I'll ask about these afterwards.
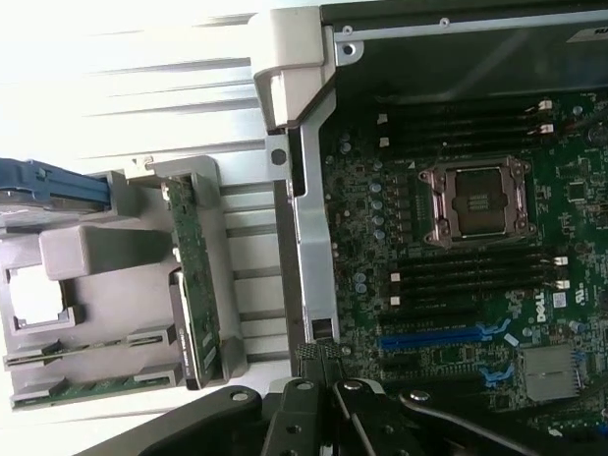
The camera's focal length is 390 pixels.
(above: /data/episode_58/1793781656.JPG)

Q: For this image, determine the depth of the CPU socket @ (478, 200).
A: 0.344 metres.
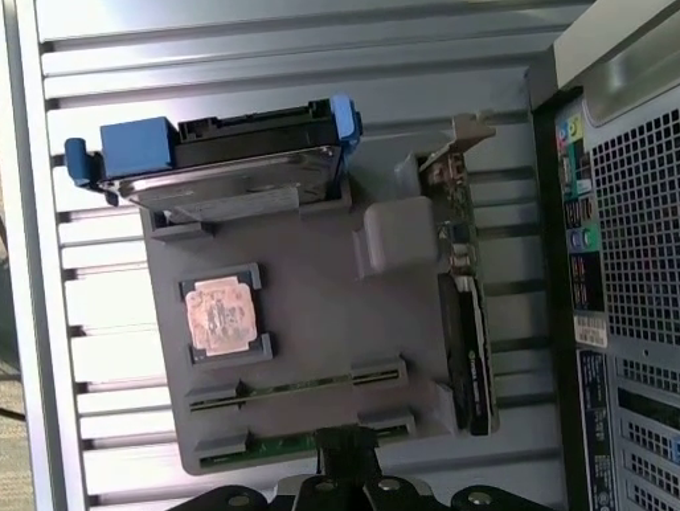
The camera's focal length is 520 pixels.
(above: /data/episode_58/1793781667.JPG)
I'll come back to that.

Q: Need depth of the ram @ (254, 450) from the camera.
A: 0.333 metres.
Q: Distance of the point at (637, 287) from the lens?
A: 0.284 metres.
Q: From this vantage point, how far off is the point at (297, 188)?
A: 0.267 metres.
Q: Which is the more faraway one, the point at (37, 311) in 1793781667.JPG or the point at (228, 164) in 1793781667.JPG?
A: The point at (37, 311) in 1793781667.JPG.
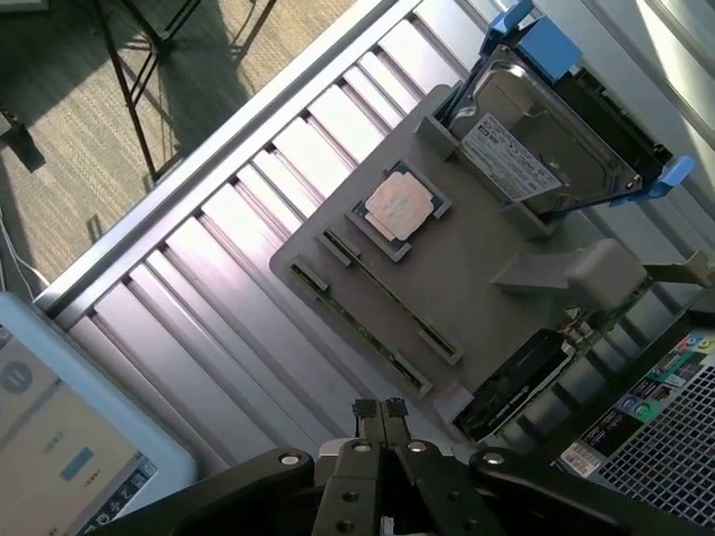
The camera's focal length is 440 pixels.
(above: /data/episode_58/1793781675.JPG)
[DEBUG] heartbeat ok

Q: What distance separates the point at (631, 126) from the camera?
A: 0.209 metres.
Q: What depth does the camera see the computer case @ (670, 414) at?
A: 0.302 metres.
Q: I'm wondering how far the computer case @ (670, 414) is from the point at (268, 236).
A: 0.323 metres.
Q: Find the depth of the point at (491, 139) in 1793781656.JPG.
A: 0.346 metres.
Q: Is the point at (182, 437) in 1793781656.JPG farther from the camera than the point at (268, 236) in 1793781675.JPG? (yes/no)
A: No.
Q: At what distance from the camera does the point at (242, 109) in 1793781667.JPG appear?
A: 0.365 metres.
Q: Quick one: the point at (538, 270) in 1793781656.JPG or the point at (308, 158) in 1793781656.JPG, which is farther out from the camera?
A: The point at (538, 270) in 1793781656.JPG.
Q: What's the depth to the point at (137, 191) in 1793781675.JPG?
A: 1.184 metres.
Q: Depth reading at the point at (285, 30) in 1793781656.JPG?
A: 0.196 metres.
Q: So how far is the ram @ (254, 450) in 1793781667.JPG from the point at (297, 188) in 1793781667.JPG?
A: 0.178 metres.
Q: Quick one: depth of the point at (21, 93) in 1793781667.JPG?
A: 0.363 metres.
